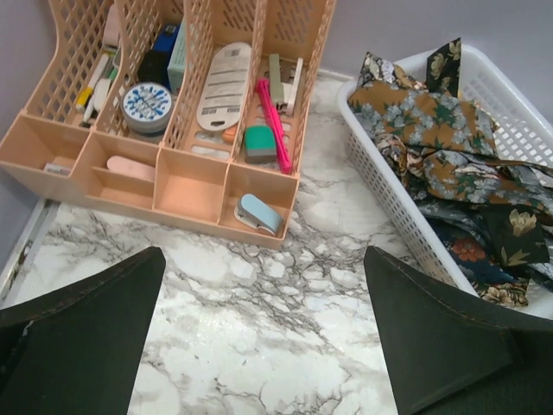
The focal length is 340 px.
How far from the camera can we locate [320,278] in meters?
0.44

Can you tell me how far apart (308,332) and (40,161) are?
1.310ft

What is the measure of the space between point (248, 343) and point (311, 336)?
7.7 cm

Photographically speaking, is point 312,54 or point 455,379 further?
point 312,54

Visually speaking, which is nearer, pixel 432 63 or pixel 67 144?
pixel 67 144

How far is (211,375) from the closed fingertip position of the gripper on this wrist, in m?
0.30

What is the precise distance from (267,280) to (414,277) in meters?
0.34

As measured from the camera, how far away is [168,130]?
0.40 m

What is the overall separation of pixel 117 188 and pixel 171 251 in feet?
0.35

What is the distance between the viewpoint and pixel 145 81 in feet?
1.52

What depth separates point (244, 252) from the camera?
44.4cm

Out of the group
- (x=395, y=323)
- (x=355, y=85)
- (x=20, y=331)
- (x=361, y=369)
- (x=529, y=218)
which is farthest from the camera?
(x=355, y=85)

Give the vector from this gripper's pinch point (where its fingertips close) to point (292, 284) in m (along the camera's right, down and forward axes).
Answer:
(0.024, 0.074, 0.287)

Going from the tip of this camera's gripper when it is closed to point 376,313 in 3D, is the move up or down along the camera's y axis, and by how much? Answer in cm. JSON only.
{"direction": "down", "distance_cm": 2.1}

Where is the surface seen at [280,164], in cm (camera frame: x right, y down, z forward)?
(0.1, -6.7, 48.8)

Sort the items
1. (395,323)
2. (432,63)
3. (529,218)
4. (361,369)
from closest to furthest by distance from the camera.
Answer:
(395,323)
(529,218)
(361,369)
(432,63)

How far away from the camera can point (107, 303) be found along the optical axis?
10.1 centimetres

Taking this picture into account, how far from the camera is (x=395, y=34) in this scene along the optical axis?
1.660 feet

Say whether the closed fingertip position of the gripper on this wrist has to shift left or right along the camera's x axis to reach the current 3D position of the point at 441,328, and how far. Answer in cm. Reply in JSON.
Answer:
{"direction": "right", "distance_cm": 4.6}

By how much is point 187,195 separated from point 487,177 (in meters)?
0.36

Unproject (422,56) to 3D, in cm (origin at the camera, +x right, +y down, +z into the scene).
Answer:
(20.2, -21.8, 47.3)

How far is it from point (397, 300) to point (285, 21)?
1.632 feet

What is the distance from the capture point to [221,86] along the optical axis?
1.690 ft

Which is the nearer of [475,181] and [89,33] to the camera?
[475,181]

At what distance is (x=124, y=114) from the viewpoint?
41.7 cm

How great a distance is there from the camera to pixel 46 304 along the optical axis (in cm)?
8.4

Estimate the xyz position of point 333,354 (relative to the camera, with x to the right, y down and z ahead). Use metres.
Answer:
(0.066, 0.173, 0.410)
